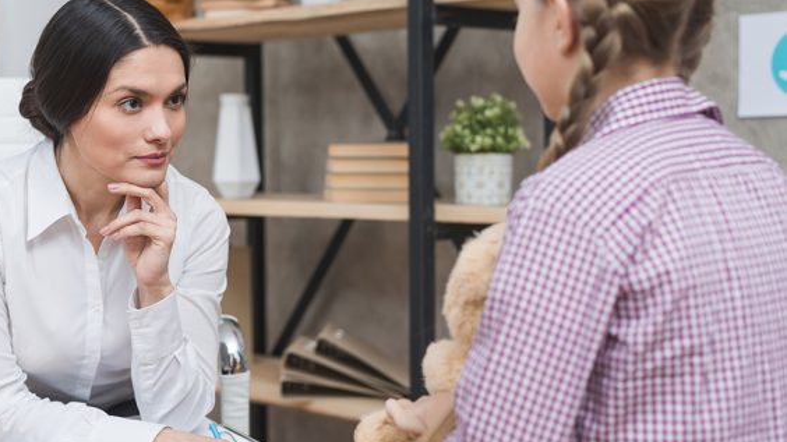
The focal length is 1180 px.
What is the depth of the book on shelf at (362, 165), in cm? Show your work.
Edges: (326, 165), (408, 165)
Real span ≈ 17.0 cm
Apparent span = 408 − 326 = 82 px
Depth = focal length × real span ÷ apparent span = 1180 × 17.0 ÷ 82 = 244.6 cm
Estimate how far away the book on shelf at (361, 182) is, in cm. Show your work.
Edges: (325, 181), (408, 181)
Real span ≈ 17.3 cm
Apparent span = 408 − 325 = 83 px
Depth = focal length × real span ÷ apparent span = 1180 × 17.3 ÷ 83 = 246.0 cm
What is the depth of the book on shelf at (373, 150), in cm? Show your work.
Edges: (327, 150), (408, 150)
Real span ≈ 16.7 cm
Apparent span = 408 − 327 = 81 px
Depth = focal length × real span ÷ apparent span = 1180 × 16.7 ÷ 81 = 243.3 cm
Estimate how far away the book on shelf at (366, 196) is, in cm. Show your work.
Edges: (323, 196), (408, 196)
Real span ≈ 17.6 cm
Apparent span = 408 − 323 = 85 px
Depth = focal length × real span ÷ apparent span = 1180 × 17.6 ÷ 85 = 244.3 cm
